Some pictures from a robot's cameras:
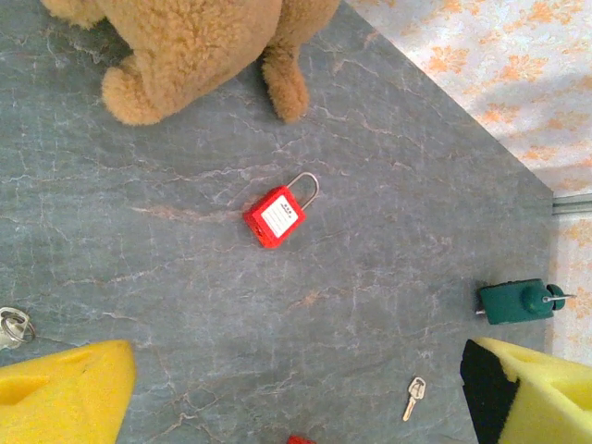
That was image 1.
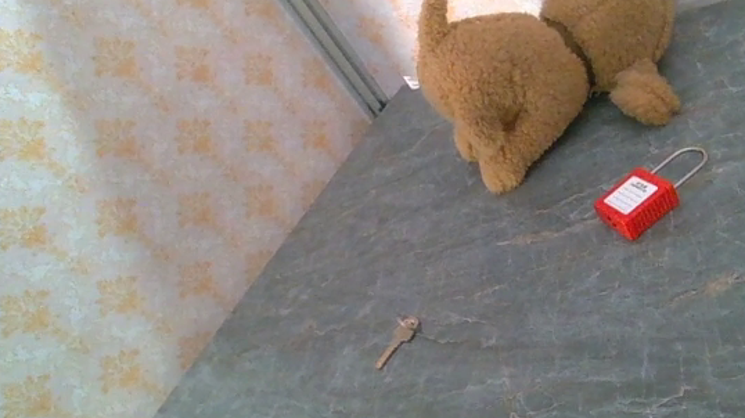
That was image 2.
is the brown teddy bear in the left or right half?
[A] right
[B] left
A
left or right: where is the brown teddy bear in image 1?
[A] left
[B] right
A
